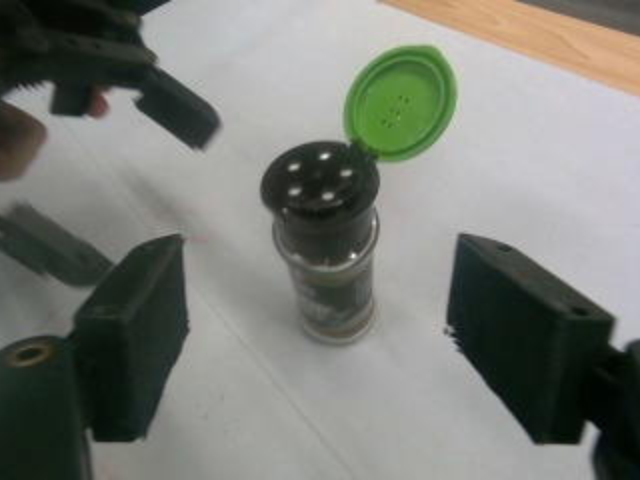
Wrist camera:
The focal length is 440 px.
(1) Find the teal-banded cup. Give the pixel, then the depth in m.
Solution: No teal-banded cup in view
(2) Can you see a spice jar?
Solution: Yes
(3) Point (621, 275): more than 0.14 m from the lens or not?
Solution: Yes
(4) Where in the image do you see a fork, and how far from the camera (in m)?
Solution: Not in frame
